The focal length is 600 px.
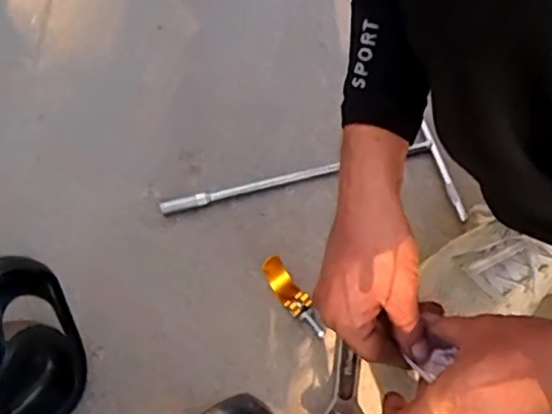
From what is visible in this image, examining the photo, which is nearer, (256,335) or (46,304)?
(46,304)

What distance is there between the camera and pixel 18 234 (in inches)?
24.50

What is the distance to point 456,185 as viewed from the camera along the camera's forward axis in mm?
627

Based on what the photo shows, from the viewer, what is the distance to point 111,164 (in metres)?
0.662

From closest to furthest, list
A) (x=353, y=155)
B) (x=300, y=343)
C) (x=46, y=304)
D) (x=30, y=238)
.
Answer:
(x=353, y=155), (x=46, y=304), (x=300, y=343), (x=30, y=238)

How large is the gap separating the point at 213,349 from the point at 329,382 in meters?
0.113

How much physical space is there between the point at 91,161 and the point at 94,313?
0.595ft

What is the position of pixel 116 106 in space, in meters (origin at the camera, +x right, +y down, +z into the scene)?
(-0.182, -0.111, 0.707)

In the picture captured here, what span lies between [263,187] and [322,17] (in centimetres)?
25.1

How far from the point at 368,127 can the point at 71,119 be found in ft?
1.355

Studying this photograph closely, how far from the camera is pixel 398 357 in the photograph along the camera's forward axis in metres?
0.427

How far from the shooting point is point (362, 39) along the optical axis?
41.6 cm

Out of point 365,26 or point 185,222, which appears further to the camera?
point 185,222

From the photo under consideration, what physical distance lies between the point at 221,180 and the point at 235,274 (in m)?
0.109

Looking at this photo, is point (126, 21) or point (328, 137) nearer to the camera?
point (328, 137)

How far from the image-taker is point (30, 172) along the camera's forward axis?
66.5 centimetres

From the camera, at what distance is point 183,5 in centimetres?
78.7

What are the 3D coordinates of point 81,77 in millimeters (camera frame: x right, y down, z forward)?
(-227, -148, 729)

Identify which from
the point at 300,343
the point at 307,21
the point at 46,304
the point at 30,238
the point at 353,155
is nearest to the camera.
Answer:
the point at 353,155

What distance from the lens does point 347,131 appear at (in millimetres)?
412

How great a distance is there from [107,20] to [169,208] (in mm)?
293

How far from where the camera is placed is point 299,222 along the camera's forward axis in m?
0.616

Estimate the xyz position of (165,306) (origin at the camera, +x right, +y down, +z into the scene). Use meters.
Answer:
(-0.108, 0.099, 0.579)
